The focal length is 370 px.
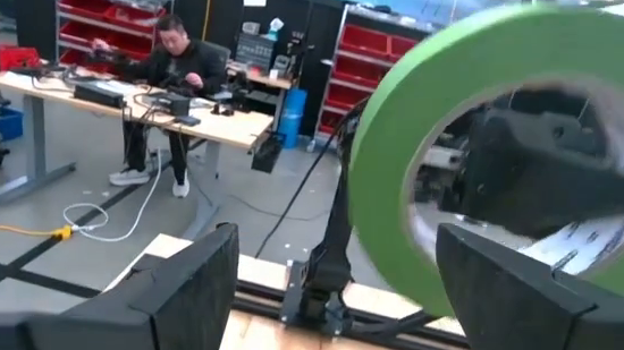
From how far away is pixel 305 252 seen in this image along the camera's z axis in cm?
256.0

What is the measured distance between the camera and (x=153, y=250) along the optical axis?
845 mm

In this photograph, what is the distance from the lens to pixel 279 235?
2694 mm

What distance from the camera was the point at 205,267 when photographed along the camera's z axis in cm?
7.8

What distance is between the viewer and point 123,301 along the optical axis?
0.199 ft

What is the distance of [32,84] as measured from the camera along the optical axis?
2.042 meters

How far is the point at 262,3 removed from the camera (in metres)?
4.691

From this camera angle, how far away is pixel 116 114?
2.021 m

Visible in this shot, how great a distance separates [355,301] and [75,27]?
534.6 centimetres

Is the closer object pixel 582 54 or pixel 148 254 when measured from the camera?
pixel 582 54

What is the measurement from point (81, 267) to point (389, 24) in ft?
13.624

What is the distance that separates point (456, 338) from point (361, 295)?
22.3cm

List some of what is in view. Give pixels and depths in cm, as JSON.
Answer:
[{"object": "roll", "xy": [396, 187], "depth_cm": 12.8}]

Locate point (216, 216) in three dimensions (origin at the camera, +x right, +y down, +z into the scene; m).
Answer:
(-0.716, 0.315, 2.736)

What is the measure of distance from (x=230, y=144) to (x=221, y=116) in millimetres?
448

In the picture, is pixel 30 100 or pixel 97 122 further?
pixel 97 122

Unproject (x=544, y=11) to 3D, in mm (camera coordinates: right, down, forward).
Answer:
(65, -46, 103)

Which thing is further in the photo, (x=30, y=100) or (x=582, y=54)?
(x=30, y=100)
